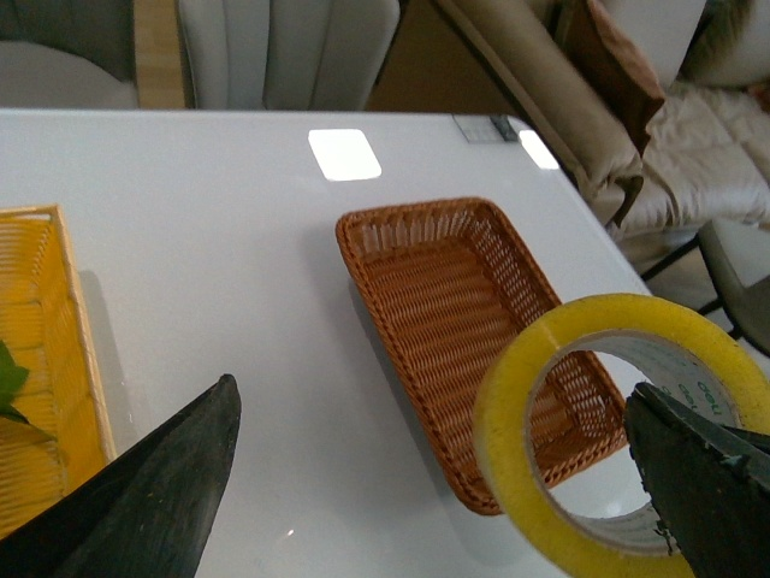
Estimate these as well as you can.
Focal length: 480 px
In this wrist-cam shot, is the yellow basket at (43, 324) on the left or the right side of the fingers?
Left.
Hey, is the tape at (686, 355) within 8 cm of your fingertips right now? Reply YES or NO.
NO.
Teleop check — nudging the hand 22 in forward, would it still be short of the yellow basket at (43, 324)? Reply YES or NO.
NO.
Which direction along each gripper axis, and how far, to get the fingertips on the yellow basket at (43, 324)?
Left by 30.6 cm, down by 16.1 cm and forward by 27.0 cm.
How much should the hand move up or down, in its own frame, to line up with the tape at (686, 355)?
Down by 3.9 cm.
